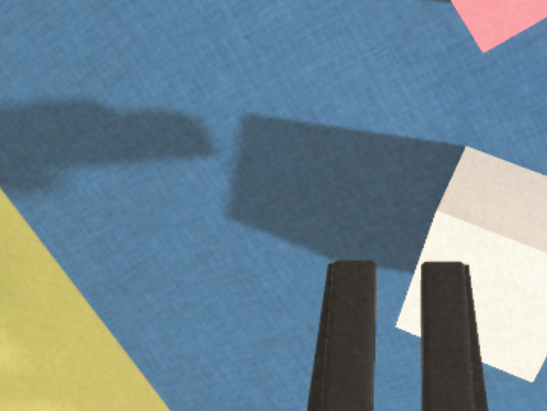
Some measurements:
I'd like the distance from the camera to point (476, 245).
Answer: Depth: 143 mm.
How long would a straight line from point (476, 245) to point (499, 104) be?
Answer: It's about 39 mm.
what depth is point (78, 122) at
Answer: Point (78, 122) sits about 219 mm away.
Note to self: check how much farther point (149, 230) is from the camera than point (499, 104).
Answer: By about 68 mm.
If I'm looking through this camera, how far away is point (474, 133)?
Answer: About 166 mm.
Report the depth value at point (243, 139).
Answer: Point (243, 139) sits about 197 mm away.
